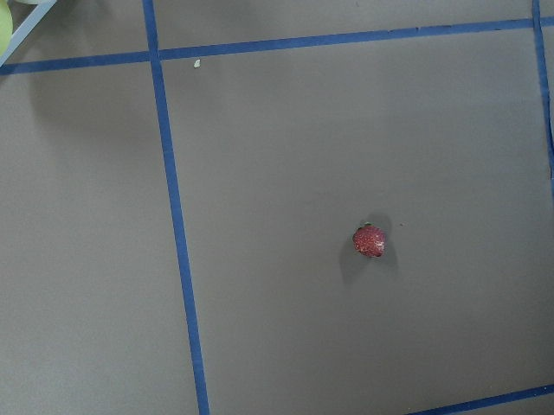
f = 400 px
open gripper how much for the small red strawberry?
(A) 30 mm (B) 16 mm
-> A
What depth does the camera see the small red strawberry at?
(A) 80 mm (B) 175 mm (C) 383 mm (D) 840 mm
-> C
